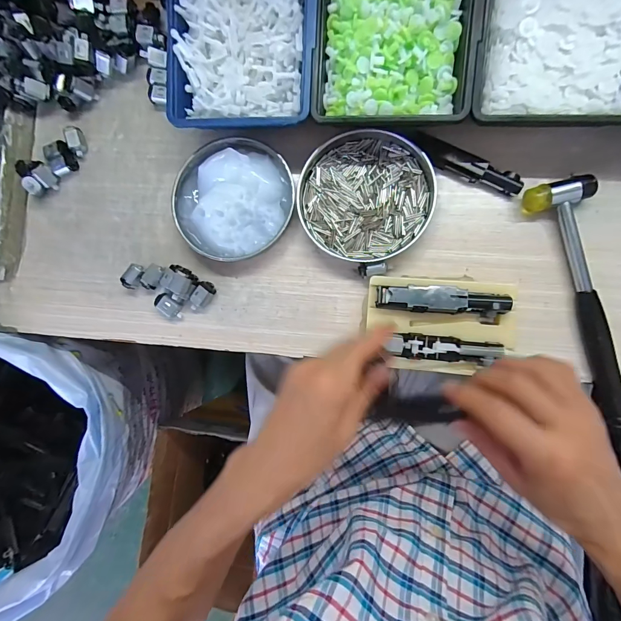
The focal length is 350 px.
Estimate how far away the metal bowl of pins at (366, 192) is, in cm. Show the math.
Opposite edges: (367, 128), (367, 273)
Physical span ≈ 15.0 cm
Span in pixels = 273 - 128 = 145 px
Depth = focal length * physical span / span in pixels = 350 * 15.0 / 145 = 36.2 cm
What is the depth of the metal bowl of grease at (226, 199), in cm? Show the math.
Opposite edges: (233, 137), (233, 262)
Physical span ≈ 13.4 cm
Span in pixels = 262 - 137 = 125 px
Depth = focal length * physical span / span in pixels = 350 * 13.4 / 125 = 37.5 cm
